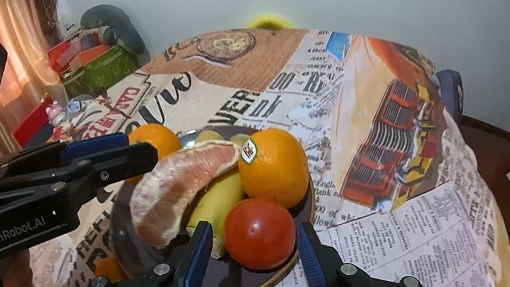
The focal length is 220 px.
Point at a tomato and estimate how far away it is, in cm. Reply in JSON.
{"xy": [260, 232], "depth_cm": 13.0}
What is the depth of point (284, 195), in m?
0.152
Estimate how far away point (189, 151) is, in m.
0.170
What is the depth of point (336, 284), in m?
0.070
